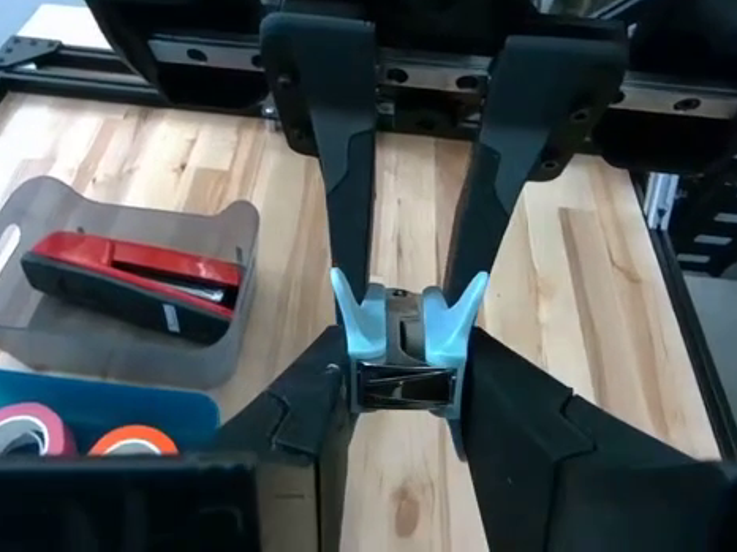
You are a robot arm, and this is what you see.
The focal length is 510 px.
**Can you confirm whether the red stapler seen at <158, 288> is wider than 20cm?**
No

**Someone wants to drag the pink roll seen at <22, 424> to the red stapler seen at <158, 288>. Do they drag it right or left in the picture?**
right

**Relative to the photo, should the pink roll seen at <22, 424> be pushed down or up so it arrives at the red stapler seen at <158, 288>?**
up

